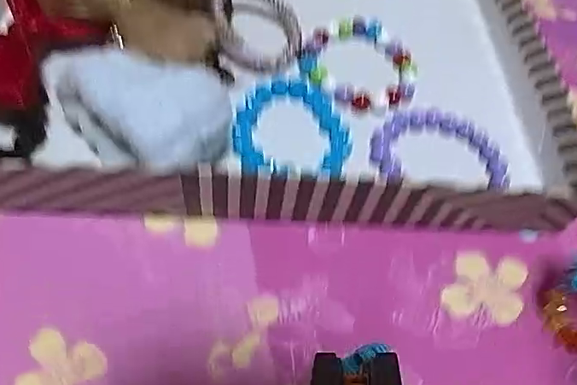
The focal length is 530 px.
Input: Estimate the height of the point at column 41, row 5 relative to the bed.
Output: Its height is 3.3 cm.
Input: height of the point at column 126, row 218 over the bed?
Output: It's 0.0 cm up.
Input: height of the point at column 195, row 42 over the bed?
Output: It's 4.1 cm up.
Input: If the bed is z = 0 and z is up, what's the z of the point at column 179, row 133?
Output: Its height is 4.0 cm.
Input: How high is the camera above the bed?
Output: It's 19.4 cm up.
